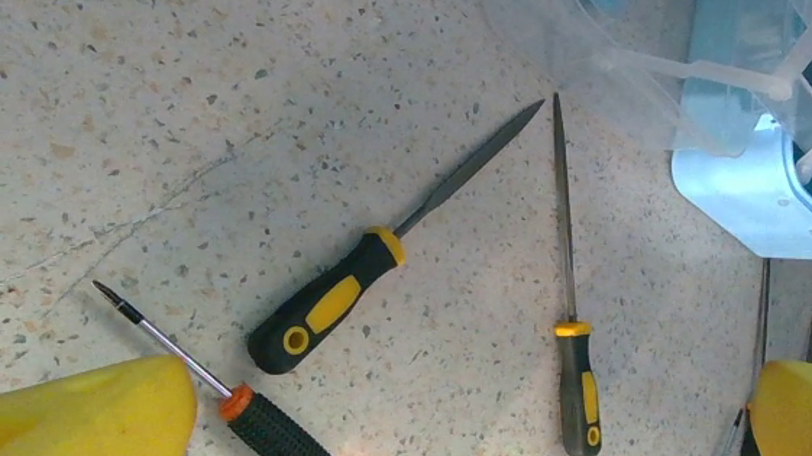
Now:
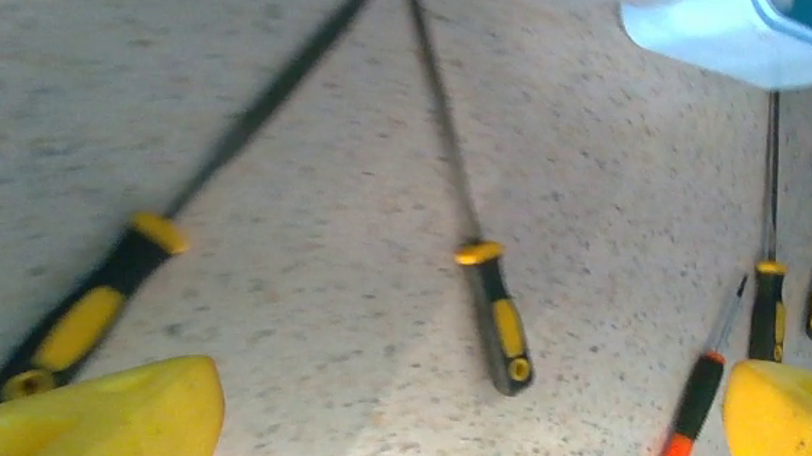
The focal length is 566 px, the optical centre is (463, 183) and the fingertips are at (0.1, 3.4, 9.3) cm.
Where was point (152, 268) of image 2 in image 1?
[383, 272]
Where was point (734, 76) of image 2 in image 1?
[741, 240]
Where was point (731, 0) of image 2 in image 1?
[770, 171]
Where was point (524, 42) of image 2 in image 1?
[616, 175]
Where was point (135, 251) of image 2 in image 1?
[374, 255]
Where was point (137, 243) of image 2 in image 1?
[377, 249]
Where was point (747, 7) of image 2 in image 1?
[779, 176]
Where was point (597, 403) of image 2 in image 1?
out of view
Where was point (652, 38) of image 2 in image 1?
[697, 193]
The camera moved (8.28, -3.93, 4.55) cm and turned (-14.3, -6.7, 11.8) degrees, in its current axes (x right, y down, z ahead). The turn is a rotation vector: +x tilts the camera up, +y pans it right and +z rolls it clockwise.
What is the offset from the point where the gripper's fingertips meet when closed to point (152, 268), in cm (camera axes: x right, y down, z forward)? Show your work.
Same point in image 1: (383, 272)
Lens distortion: small
With the camera's turn undone = (383, 272) rotated by (14.3, 6.7, -11.8) degrees = (455, 138)
Shift in x = 455 - 152 = 303 px
Pixels from centre = 455 - 463 = -8 px
Depth = (focal length * move right - pixels from centre * move ahead) / shift = (566 * 8.28 - (-8) * 4.55) / 303 = (4686.48 - (-36.4)) / 303 = 4722.88 / 303 = 15.6 cm
Right of the camera = (x - centre x) * depth / focal length = (152 - 463) * 15.6 / 566 = -8.6 cm
Down from the camera = (y - centre y) * depth / focal length = (268 - 183) * 15.6 / 566 = 2.3 cm
Offset = (right, down, depth) - fingertips = (-8.6, 2.3, 15.6) - (0.1, 3.4, 9.3) = (-8.7, -1.1, 6.3) cm
Between the fingers? no
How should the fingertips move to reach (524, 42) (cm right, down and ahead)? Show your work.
Same point in image 1: (616, 175)
Lens distortion: small
With the camera's turn undone = (616, 175) rotated by (14.3, 6.7, -11.8) degrees = (677, -14)
Shift in x = 677 - 524 = 153 px
Pixels from centre = 677 - 463 = 214 px
Depth = (focal length * move right - pixels from centre * move ahead) / shift = (566 * 8.28 - 214 * 4.55) / 153 = (4686.48 - 973.7) / 153 = 3712.78 / 153 = 24.3 cm
Right of the camera = (x - centre x) * depth / focal length = (524 - 463) * 24.3 / 566 = 2.6 cm
Down from the camera = (y - centre y) * depth / focal length = (42 - 183) * 24.3 / 566 = -6.1 cm
Offset = (right, down, depth) - fingertips = (2.6, -6.1, 24.3) - (0.1, 3.4, 9.3) = (2.5, -9.5, 15.0) cm
Between the fingers? no
